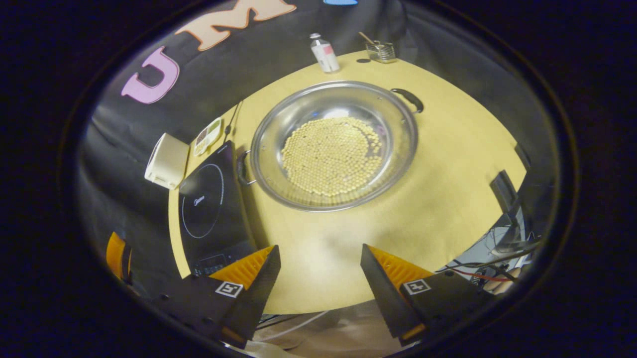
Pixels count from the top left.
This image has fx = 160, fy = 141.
Operator: What distance is the spot at <400, 290> from the camera at?
Robot: 0.066m
Operator: distance the spot at <427, 126> and the spot at <387, 130>
Robot: 0.103m
Operator: If I drew a straight line from the spot at <221, 219> to the spot at <375, 123>, how long would it be?
Robot: 0.371m
Operator: Report the point-to-point distance between the spot at <380, 196> and the spot at <235, 225>.
Robot: 0.260m
